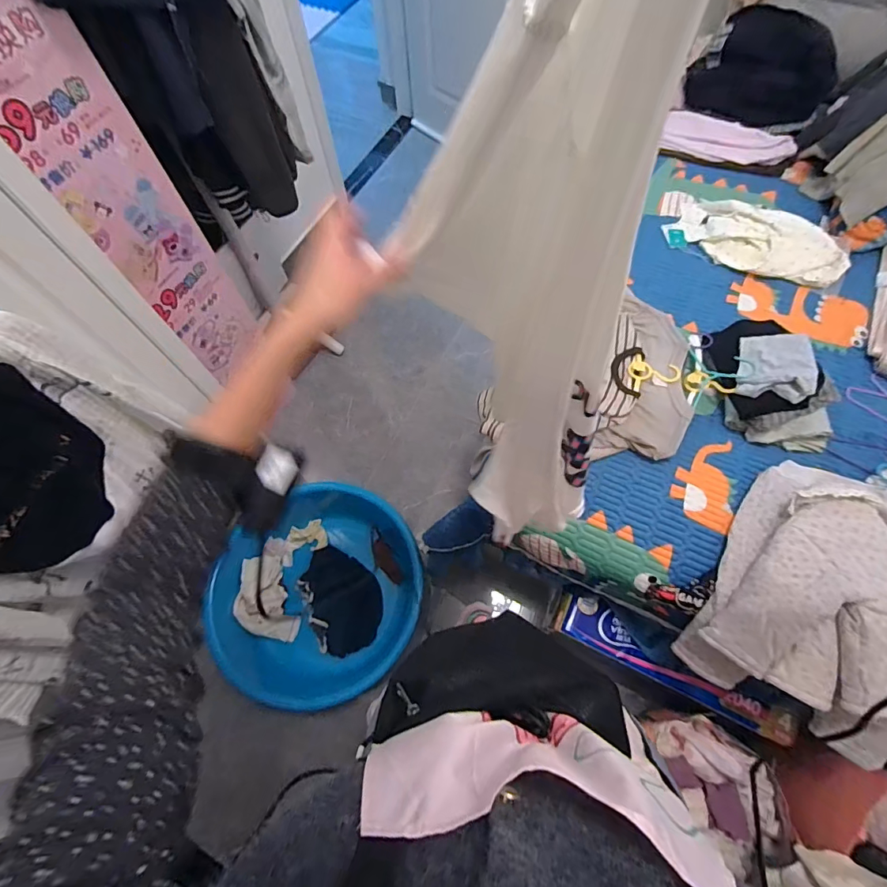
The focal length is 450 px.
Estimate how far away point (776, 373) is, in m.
0.95
